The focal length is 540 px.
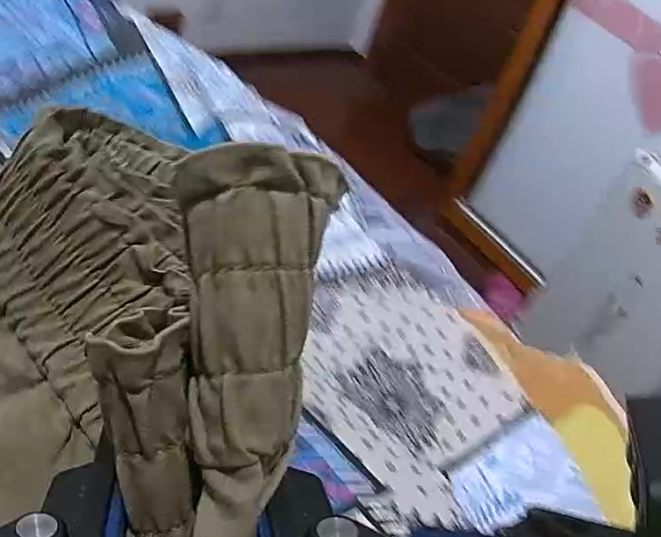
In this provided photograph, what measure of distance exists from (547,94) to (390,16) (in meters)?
1.144

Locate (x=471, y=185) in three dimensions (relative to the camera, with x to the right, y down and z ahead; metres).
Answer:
(0.418, -0.237, 1.524)

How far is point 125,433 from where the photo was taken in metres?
0.081

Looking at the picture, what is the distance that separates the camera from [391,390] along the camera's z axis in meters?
0.411

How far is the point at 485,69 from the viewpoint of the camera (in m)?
1.978

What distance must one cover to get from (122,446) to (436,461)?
0.331 meters

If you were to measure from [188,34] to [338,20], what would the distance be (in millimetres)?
796

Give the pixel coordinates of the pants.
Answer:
(151, 289)

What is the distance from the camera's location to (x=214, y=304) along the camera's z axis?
0.271 ft

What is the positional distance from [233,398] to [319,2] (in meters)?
2.303

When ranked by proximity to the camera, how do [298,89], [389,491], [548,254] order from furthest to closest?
[298,89] → [548,254] → [389,491]

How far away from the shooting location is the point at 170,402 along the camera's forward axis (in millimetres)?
84

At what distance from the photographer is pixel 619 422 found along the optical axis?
1.423 feet

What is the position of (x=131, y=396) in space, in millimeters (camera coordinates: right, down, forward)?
(-32, 21, 81)

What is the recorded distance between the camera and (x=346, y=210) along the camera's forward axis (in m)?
0.580

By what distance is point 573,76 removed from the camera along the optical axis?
3.992 ft

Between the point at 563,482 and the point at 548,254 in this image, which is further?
the point at 548,254

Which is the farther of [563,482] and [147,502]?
[563,482]
